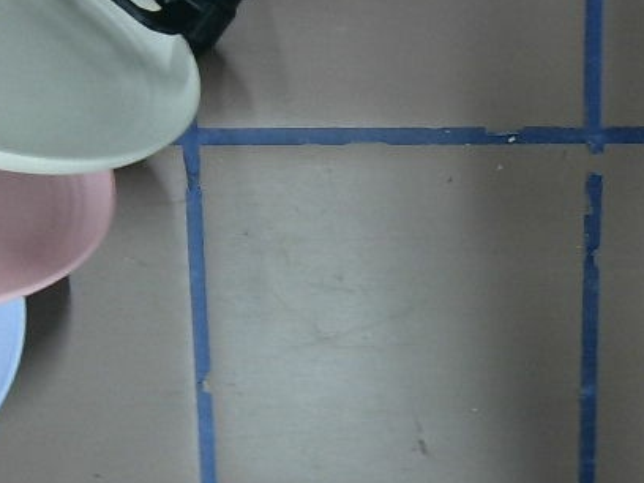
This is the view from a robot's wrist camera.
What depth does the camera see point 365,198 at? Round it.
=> 44 centimeters
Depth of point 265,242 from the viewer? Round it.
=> 46 centimeters
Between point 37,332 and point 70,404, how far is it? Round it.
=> 5 centimeters
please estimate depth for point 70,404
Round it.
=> 49 centimeters
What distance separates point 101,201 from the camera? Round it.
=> 40 centimeters
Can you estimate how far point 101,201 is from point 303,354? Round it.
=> 15 centimeters
